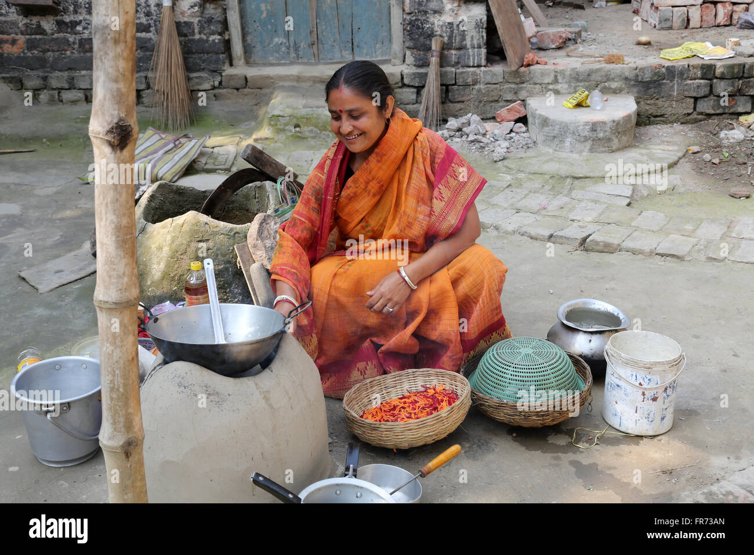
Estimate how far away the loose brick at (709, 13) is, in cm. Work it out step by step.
Endpoints: (708, 2), (708, 27)
Actual span ≈ 28.0 cm
Apparent span = 27 - 2 = 25 px
Focal length ≈ 690 px
Distance = focal length · actual span / apparent span = 690 · 28.0 / 25 = 772.8 cm
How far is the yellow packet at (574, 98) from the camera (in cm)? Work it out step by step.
Endpoints: (562, 102), (588, 99)
Actual span ≈ 23.8 cm
Apparent span = √((588 - 562)² + (102 - 99)²) = 26 px
Distance = focal length · actual span / apparent span = 690 · 23.8 / 26 = 631.6 cm
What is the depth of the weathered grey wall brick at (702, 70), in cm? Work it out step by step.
Endpoints: (687, 71), (714, 70)
Actual span ≈ 25.6 cm
Apparent span = √((714 - 687)² + (71 - 70)²) = 27 px
Distance = focal length · actual span / apparent span = 690 · 25.6 / 27 = 654.2 cm
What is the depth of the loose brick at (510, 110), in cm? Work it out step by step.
Endpoints: (496, 121), (524, 107)
Actual span ≈ 30.6 cm
Apparent span = √((524 - 496)² + (121 - 107)²) = 31 px
Distance = focal length · actual span / apparent span = 690 · 30.6 / 31 = 681.1 cm
